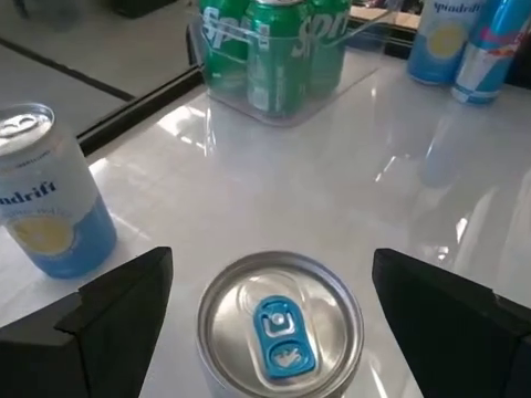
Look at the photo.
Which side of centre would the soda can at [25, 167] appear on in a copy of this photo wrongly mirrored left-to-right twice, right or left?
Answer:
Left.
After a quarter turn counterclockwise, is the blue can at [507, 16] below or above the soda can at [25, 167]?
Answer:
Above.
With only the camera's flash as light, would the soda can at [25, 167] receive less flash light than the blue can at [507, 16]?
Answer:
No.
